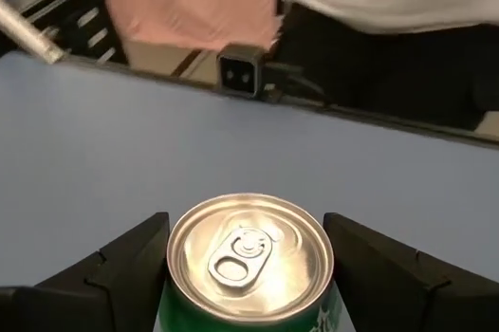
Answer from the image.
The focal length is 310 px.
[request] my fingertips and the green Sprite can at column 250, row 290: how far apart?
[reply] ~0.027 m
